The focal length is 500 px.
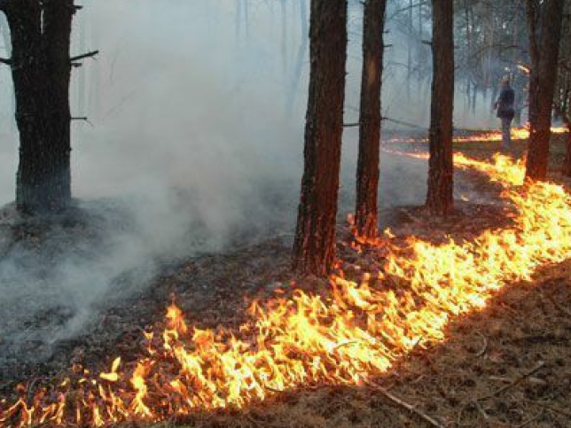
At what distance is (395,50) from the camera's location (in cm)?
5565

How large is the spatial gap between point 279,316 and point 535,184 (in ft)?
27.3

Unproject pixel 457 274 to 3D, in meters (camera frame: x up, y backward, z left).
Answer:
(-0.78, -6.59, -2.21)

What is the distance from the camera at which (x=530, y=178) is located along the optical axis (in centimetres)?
1155

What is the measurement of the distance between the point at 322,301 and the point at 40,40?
18.5 ft

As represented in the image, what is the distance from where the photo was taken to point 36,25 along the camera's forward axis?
23.8 feet

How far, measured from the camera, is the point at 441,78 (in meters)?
8.64

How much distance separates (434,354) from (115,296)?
12.0ft

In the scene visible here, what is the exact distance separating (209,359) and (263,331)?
72cm

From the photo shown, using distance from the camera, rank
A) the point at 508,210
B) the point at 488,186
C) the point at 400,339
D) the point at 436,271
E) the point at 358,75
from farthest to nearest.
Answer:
the point at 358,75 > the point at 488,186 > the point at 508,210 > the point at 436,271 > the point at 400,339

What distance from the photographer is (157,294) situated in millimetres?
6074

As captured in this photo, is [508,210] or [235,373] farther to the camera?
[508,210]

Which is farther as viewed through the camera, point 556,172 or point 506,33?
point 506,33

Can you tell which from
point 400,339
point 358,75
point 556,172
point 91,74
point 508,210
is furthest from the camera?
point 358,75

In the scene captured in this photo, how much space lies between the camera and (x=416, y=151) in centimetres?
1824

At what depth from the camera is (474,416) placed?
152 inches

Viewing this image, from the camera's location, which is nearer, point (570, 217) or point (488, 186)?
point (570, 217)

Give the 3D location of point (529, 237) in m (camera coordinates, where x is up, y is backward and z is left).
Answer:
(-0.36, -7.94, -3.76)

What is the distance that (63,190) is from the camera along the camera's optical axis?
25.6ft

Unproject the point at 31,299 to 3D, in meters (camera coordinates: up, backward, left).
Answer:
(-1.01, -5.76, 2.97)

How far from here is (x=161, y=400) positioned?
414 centimetres

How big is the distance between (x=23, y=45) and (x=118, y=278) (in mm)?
3793

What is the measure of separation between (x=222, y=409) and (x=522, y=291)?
4.05 m
